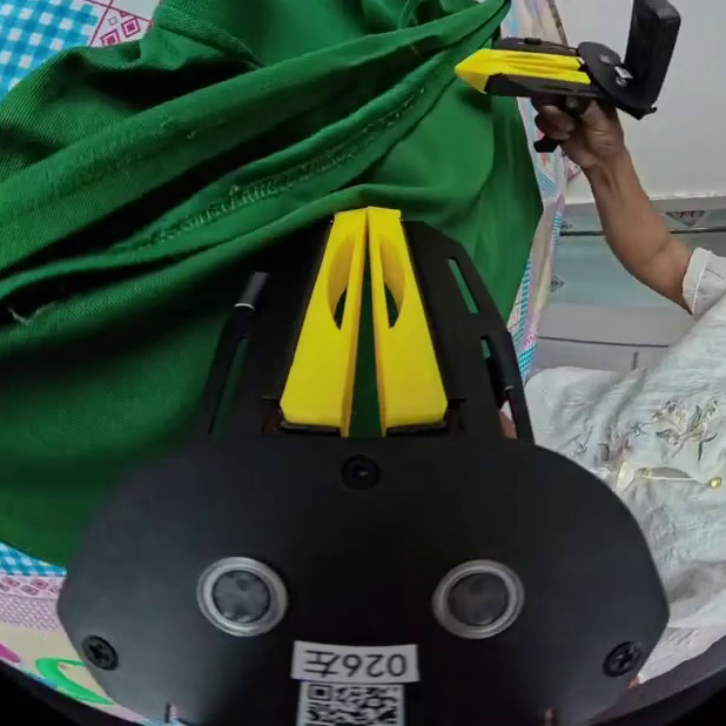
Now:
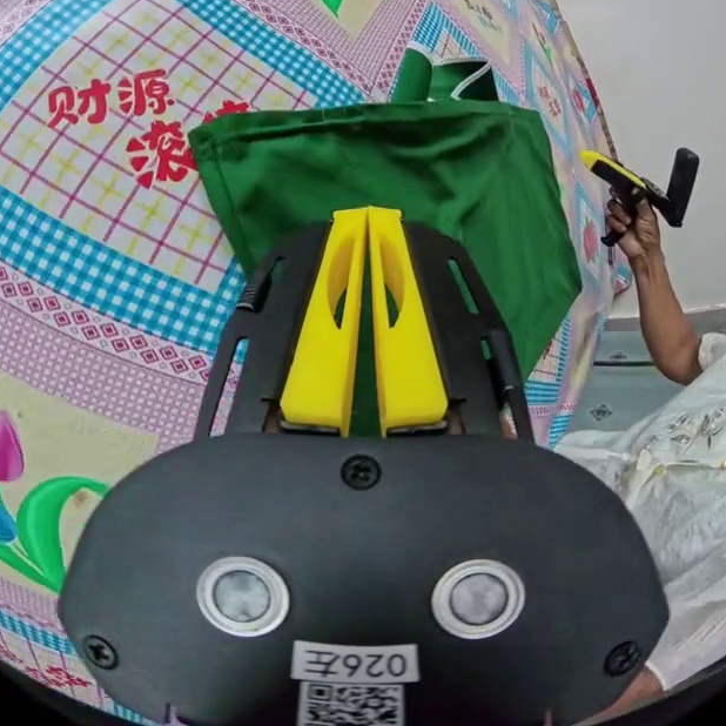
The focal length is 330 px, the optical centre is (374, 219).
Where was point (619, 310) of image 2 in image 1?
[571, 196]
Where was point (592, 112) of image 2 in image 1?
out of view
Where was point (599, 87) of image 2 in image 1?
out of view
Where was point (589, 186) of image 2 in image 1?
hidden
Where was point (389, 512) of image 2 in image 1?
on the gripper
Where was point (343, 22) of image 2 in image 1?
out of view
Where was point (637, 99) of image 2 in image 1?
out of view
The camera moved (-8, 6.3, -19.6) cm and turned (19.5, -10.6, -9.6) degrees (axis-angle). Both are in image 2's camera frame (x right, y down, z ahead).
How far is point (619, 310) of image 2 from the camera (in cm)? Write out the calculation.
In image 1: (571, 196)
Lens distortion: too large to triangulate
Depth by eye ≈ 138.0 cm
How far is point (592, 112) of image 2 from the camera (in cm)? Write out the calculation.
In image 1: out of view, so can't triangulate
Depth by eye ≈ 121.5 cm
